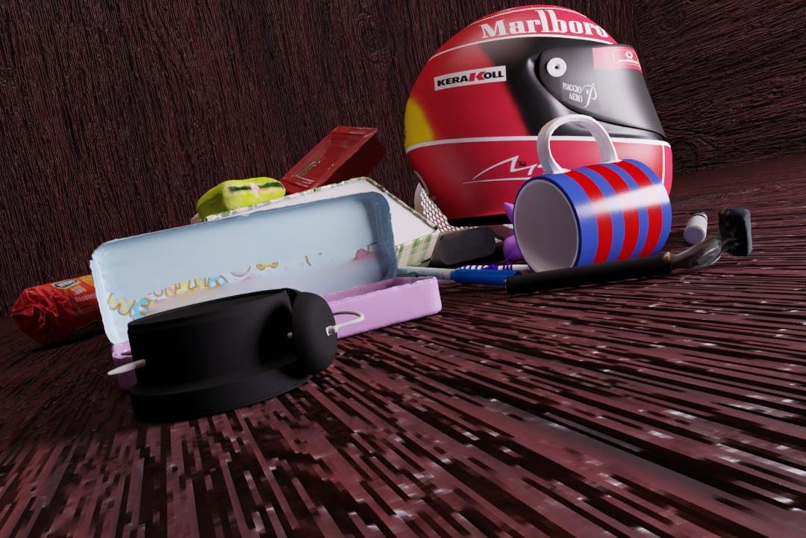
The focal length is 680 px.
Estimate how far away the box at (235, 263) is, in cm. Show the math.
Opposite edges: (106, 336), (434, 279)
Real span: about 21.8 cm
Apparent span = sqrt((434 - 106)^2 + (336 - 279)^2) = 333 px
Distance = focal length * real span / apparent span = 680 * 21.8 / 333 = 44.5 cm
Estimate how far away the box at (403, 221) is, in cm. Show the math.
Opposite edges: (213, 214), (428, 265)
Real span: about 20.1 cm
Apparent span = sqrt((428 - 213)^2 + (265 - 214)^2) = 221 px
Distance = focal length * real span / apparent span = 680 * 20.1 / 221 = 61.8 cm
